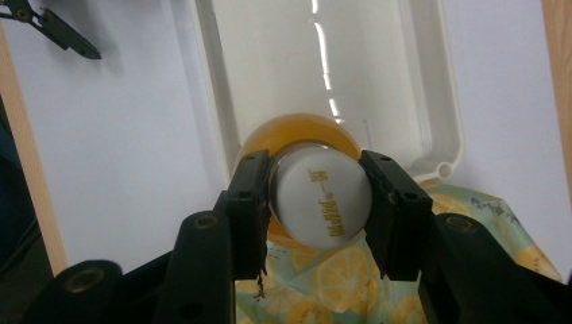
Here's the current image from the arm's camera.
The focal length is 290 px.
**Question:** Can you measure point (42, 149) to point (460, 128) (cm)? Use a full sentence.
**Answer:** Point (42, 149) and point (460, 128) are 35.0cm apart.

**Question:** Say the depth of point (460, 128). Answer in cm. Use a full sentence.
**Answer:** The distance from the camera to point (460, 128) is 25.3cm.

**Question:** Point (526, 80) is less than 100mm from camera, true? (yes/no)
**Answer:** no

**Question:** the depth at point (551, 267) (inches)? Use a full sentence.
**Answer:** Point (551, 267) is at a depth of 8.8in.

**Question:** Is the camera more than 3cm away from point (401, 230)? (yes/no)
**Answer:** yes

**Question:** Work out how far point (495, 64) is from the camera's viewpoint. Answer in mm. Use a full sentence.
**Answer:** Point (495, 64) is at a depth of 296mm.

